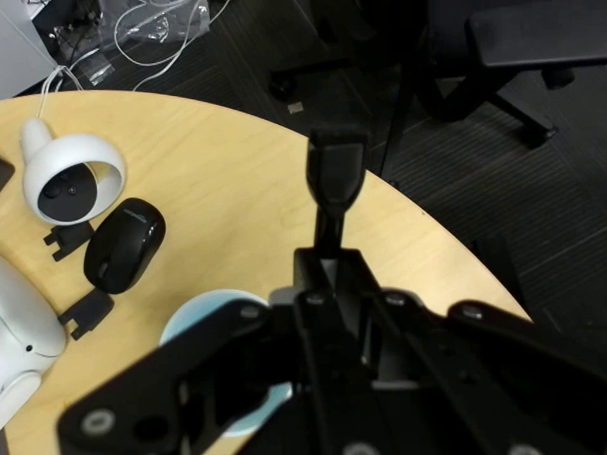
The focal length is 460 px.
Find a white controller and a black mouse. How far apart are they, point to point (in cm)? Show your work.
White controller: at (74, 180), depth ~ 45.3 cm
Black mouse: at (124, 246), depth ~ 42.9 cm
Offset across the image ~ 8.4 cm
Depth offset = 45.3 - 42.9 = 2.4 cm
Total distance = sqrt(offset across the image**2 + depth offset**2) = sqrt(8.4**2 + 2.4**2) = 8.7 cm
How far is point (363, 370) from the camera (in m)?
0.092
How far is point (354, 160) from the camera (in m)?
0.144
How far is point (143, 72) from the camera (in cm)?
130.7
